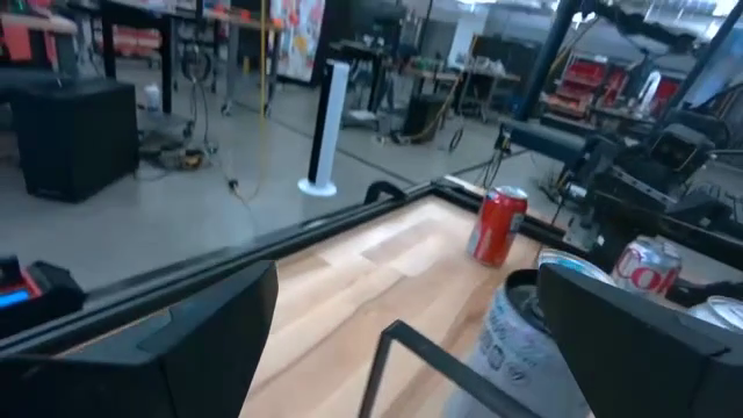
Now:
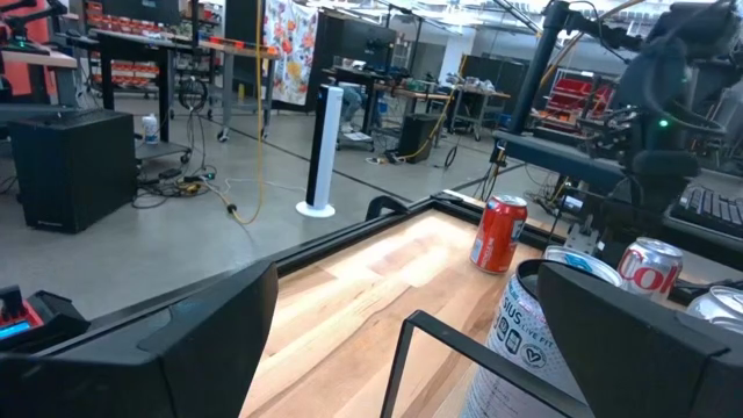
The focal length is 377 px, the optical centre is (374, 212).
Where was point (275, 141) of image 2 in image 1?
[279, 116]
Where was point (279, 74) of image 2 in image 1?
[285, 48]
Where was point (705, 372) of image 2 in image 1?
on the gripper
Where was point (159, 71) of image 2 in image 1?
[162, 40]
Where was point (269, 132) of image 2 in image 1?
[273, 107]
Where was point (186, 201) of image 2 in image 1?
[187, 174]
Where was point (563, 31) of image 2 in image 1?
[578, 14]
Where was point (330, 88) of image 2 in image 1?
[335, 65]
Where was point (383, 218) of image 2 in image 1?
[381, 204]
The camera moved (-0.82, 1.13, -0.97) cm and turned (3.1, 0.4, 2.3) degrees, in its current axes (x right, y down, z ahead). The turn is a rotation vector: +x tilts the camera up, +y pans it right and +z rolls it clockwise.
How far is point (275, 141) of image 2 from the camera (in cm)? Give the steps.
In image 1: (279, 116)
Lens distortion: small
Without the rotation = (279, 116) rotated by (-3.1, -0.4, -2.3) degrees = (274, 141)
Disparity in x = 274 - 275 = -1 px, too small to triangulate
Estimated depth: about 405.2 cm
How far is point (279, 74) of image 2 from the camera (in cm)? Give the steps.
In image 1: (285, 48)
Lens distortion: small
Without the rotation = (285, 48) rotated by (-3.1, -0.4, -2.3) degrees = (278, 75)
Disparity in x = 278 - 279 = -1 px, too small to triangulate
Estimated depth: about 457.6 cm
